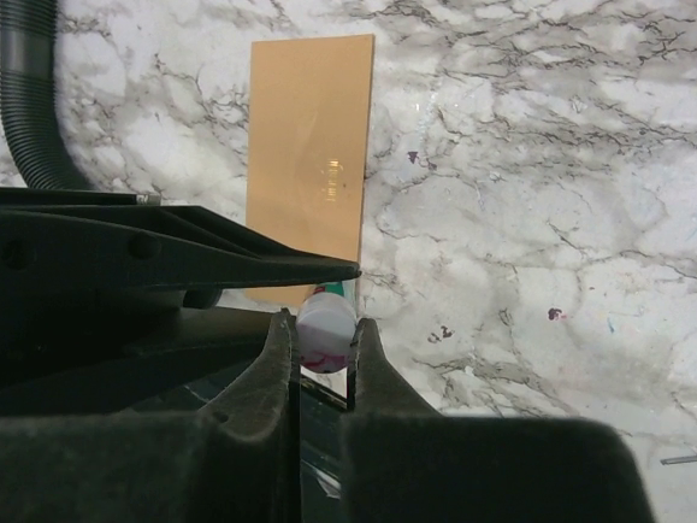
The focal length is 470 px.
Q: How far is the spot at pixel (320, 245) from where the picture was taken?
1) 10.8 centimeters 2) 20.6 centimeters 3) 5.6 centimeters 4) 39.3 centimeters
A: 4)
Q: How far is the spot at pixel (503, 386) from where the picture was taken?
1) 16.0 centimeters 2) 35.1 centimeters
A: 2)
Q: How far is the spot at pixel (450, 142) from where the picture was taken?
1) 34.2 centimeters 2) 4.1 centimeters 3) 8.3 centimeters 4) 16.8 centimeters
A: 1)
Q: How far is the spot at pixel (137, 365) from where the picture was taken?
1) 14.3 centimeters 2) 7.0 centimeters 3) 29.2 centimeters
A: 1)
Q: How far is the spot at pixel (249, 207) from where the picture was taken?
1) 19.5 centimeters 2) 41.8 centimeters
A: 2)
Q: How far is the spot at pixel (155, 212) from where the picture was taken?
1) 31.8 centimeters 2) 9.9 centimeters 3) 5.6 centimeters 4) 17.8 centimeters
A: 4)
